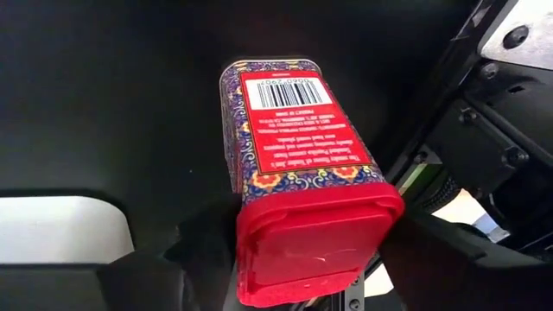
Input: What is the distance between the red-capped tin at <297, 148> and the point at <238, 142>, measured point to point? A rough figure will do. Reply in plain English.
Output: 2 cm
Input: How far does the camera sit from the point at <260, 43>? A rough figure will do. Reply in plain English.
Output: It's 12 cm away.
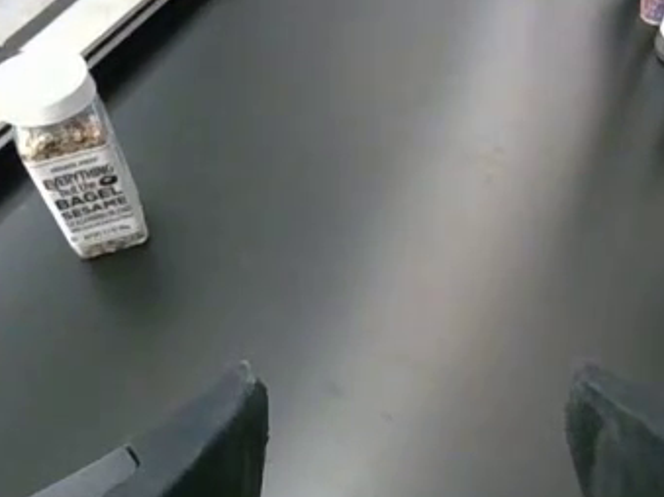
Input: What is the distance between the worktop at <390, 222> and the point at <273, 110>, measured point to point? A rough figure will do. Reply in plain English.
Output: 13 cm
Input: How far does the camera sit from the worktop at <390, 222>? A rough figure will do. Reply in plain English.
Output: It's 38 cm away.
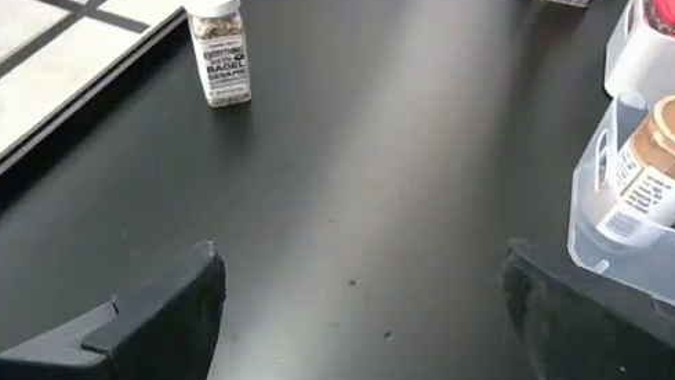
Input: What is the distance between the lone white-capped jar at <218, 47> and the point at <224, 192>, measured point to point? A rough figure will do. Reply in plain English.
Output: 12 cm
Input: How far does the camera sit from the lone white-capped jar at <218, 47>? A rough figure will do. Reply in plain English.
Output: It's 37 cm away.
